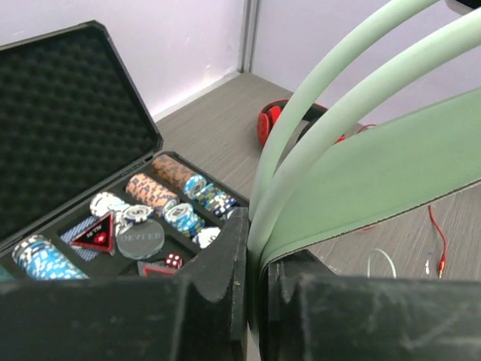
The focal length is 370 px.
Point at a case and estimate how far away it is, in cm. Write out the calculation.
Location: (32, 135)
Edges: (27, 40), (68, 257)
Size in the image = sqrt((68 - 27)**2 + (257 - 40)**2) = 221 px
Actual size ~ 27.9 cm
Depth = focal length * actual size / size in the image = 370 * 27.9 / 221 = 46.7 cm
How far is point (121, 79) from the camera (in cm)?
55.9
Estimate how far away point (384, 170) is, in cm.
10.1
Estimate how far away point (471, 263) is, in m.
0.574
